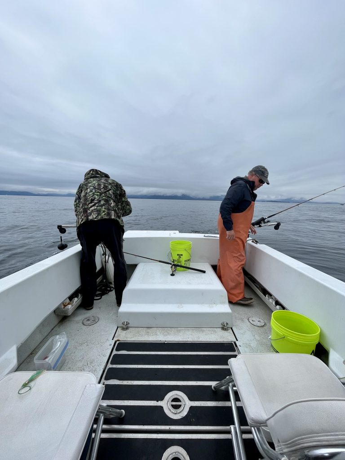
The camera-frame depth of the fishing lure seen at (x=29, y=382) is 0.91 metres.
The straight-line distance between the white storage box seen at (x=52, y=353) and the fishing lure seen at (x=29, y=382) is 0.46 metres.
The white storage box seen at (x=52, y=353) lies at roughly 1.34 metres from the camera.
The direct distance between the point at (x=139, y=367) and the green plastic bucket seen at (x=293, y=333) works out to 0.90 metres.
